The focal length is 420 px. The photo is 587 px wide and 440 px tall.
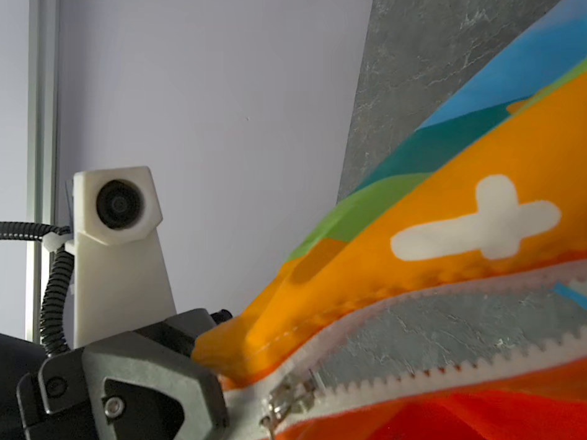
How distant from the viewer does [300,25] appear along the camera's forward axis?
559 mm

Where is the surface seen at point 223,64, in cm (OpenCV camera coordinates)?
(-9.3, -19.1, 55.0)

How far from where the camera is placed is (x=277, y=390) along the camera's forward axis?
4.38 inches

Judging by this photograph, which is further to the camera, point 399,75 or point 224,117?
point 224,117

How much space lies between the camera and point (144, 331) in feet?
0.586

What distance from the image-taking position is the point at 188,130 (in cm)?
56.0

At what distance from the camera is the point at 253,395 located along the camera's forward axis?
0.117 metres

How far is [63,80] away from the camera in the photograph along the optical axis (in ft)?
1.676

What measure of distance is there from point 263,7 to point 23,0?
0.944 feet

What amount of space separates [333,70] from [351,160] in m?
0.134

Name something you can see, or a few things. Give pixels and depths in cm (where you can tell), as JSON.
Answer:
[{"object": "white tooth rows", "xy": [571, 271]}, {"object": "zipper slider", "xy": [289, 398], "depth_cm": 10.9}]

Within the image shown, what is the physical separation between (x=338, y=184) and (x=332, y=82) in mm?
135

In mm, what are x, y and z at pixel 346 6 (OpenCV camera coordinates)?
(68, -264, 565)

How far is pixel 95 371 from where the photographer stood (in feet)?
0.524

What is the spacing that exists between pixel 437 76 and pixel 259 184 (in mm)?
296

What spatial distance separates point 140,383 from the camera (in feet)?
0.470

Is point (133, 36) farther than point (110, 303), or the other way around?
point (133, 36)

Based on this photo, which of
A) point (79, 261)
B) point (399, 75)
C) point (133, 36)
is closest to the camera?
point (79, 261)
